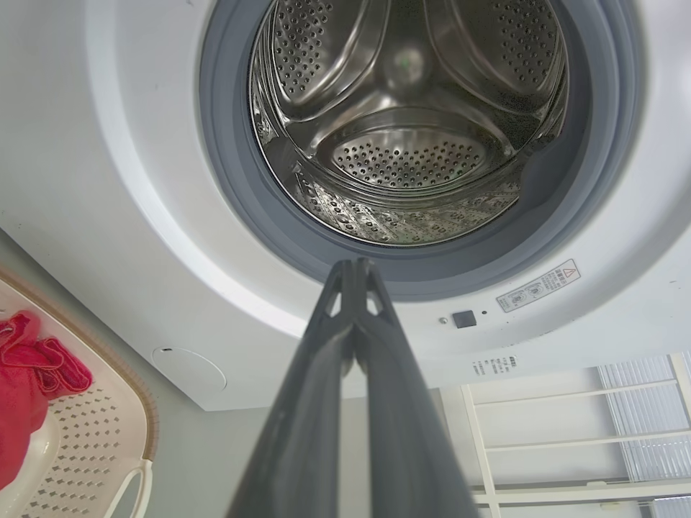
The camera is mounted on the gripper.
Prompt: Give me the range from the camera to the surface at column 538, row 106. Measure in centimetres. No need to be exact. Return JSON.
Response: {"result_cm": 56}

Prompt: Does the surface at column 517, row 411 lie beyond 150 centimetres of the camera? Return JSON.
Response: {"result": true}

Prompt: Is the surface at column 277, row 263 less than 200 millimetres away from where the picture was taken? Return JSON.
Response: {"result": false}

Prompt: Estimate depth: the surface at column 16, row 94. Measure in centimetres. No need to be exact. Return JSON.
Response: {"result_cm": 29}

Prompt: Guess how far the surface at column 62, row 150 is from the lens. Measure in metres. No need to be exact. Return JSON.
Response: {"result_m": 0.32}

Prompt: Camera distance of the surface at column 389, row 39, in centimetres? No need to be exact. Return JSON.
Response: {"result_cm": 55}

